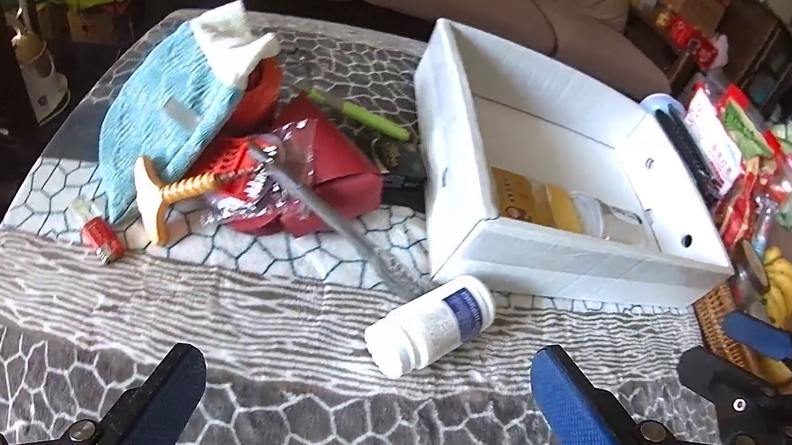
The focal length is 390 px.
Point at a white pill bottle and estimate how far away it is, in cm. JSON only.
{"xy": [420, 331], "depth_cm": 25.5}
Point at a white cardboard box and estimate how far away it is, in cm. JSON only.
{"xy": [498, 103], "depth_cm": 52.0}
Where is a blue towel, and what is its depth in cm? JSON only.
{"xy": [136, 129], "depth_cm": 29.8}
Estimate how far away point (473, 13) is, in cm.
95.9
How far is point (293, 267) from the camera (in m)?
0.311
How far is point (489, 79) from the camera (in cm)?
48.5
